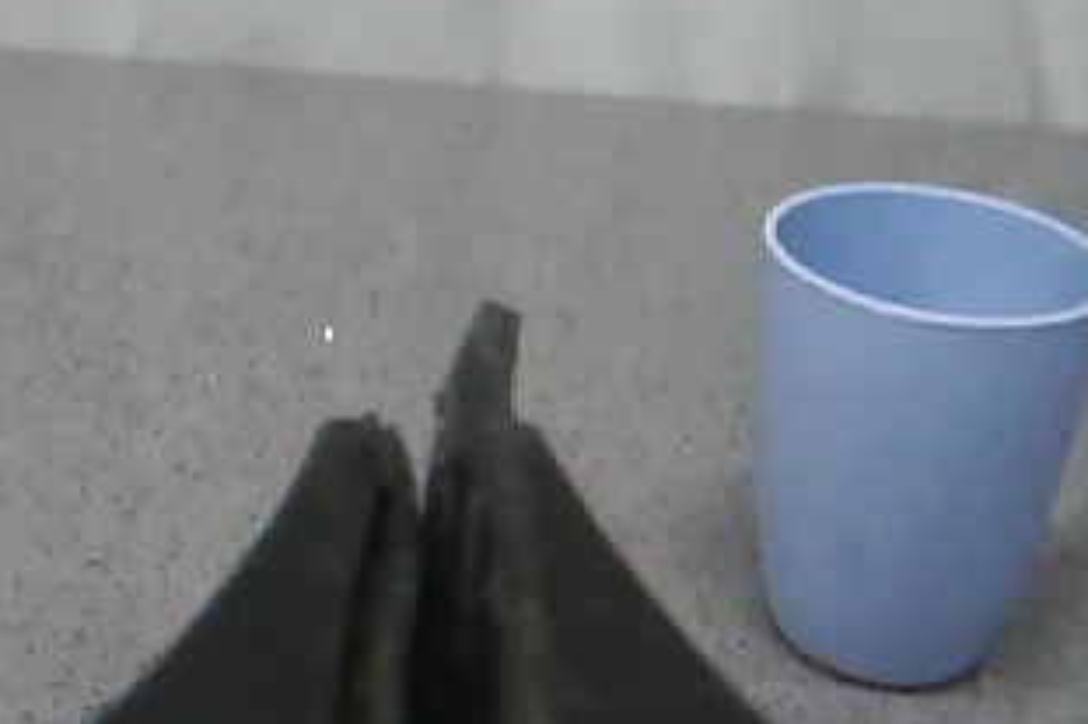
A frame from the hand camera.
Q1. I'm wondering whether the blue cup at pixel [921, 515] is less wide than 10 centimetres.
A1. yes

Q2. How big is the blue cup at pixel [921, 515] along its longest side? [cm]
A2. 12.0 centimetres

Q3. At what distance from the camera does the blue cup at pixel [921, 515] appear? [cm]
A3. 38.3 centimetres

